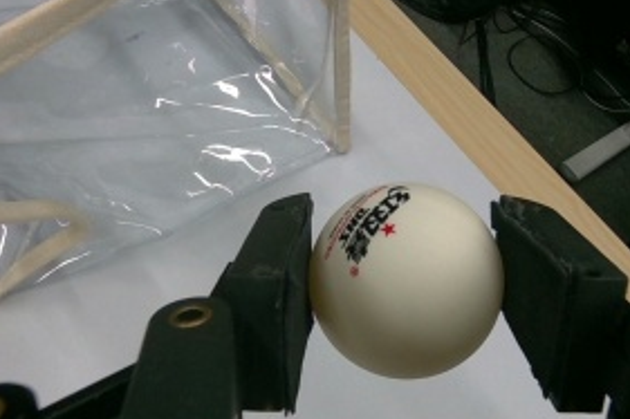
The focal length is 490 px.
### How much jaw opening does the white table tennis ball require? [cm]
3.6 cm

